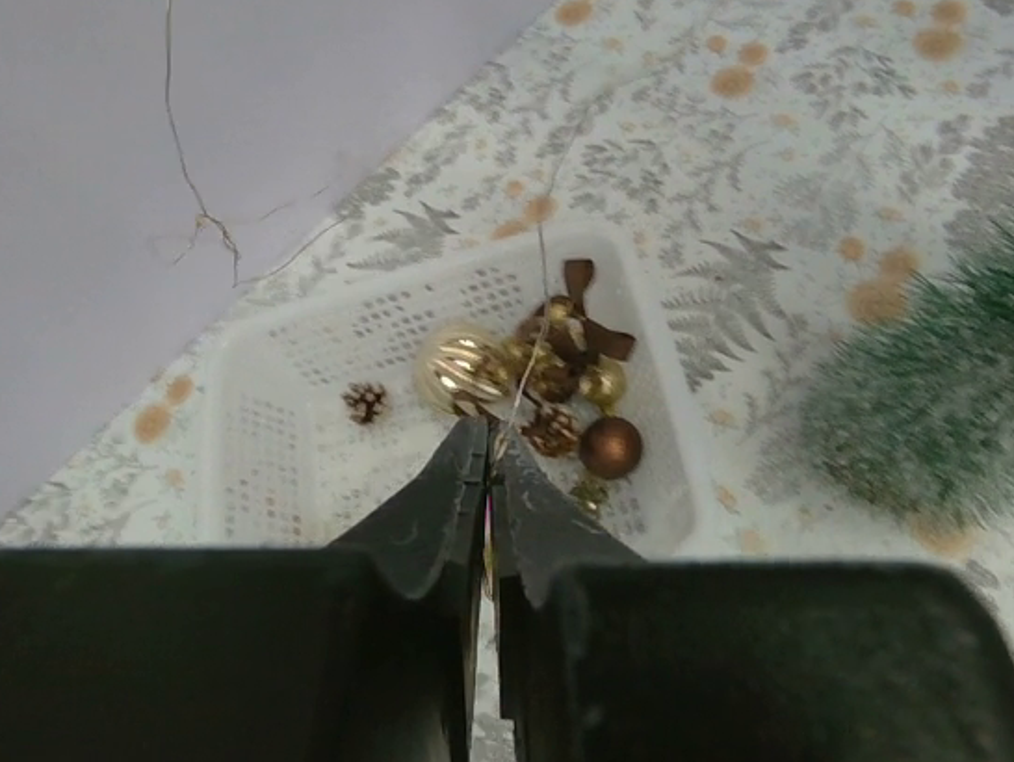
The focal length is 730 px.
In a Ken Burns effect going from the pinecone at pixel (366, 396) to the brown ball at pixel (610, 445), does the view drift right or left?
right
From the camera's view, the space between the pinecone and the brown ball at pixel (610, 445) lies on which side of the pinecone, right or left?
right
Would the right arm have the shorter reach to the white basket at pixel (296, 472), if arms stood at the photo's left and right edges?
no
